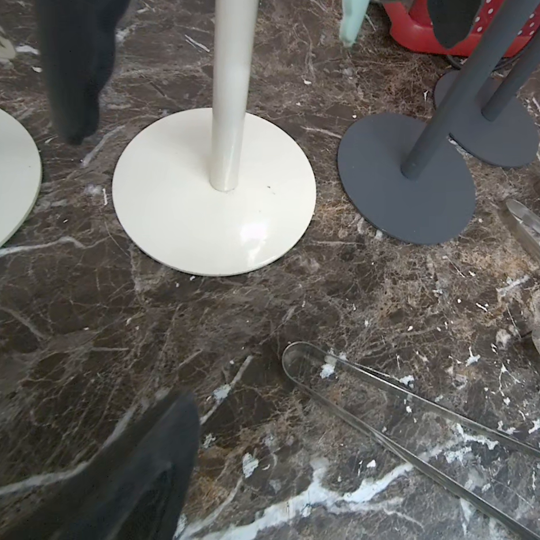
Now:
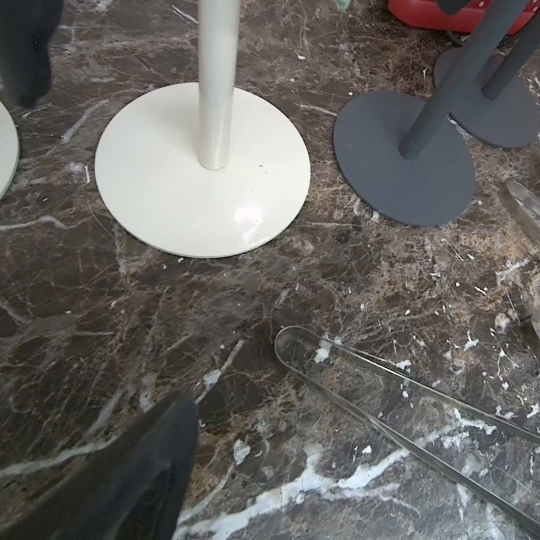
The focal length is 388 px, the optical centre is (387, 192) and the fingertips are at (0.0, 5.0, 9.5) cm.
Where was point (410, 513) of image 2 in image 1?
[413, 527]
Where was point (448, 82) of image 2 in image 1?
[448, 104]
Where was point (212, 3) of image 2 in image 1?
[228, 39]
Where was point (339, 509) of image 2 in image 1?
[344, 522]
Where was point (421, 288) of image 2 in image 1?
[424, 305]
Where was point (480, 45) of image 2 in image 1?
[478, 67]
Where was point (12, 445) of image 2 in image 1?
[33, 457]
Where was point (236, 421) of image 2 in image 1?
[245, 435]
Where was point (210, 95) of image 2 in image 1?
[223, 121]
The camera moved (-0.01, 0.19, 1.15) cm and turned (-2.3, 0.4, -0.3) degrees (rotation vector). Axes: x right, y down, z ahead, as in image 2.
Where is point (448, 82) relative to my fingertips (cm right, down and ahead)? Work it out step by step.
Same point in image 1: (448, 104)
Lens distortion: small
Without the rotation = (448, 104) rotated by (2.3, -0.4, 0.3) degrees = (446, 88)
Shift in y = 88 − 82 = 6 px, too small to triangulate
Depth by eye ≈ 28.7 cm
Right of the camera ≈ 4.5 cm
Down from the camera ≈ -7.7 cm
Offset = (right, down, depth) − fingertips = (4.5, -7.7, 28.7) − (0.0, 5.0, 9.5) = (4.5, -12.7, 19.2) cm
Between the fingers? no
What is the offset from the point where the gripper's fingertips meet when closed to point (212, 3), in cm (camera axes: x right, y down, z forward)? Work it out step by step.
Same point in image 1: (228, 39)
Lens distortion: small
Without the rotation = (228, 39) rotated by (2.3, -0.4, 0.3) degrees = (223, 19)
Shift in y = 19 − 3 = 16 px
Pixels from centre = 19 − 192 = -173 px
Depth = (focal length × move down − pixels from centre × move ahead) ÷ shift = (388 × 0.19 − (-173) × 1.15) ÷ 16 = (73.72 − (-198.95)) ÷ 16 = 272.67 ÷ 16 = 17.0 cm
Right of the camera ≈ -7.7 cm
Down from the camera ≈ -7.8 cm
Offset = (right, down, depth) − fingertips = (-7.7, -7.8, 17.0) − (0.0, 5.0, 9.5) = (-7.7, -12.8, 7.5) cm
Between the fingers? no
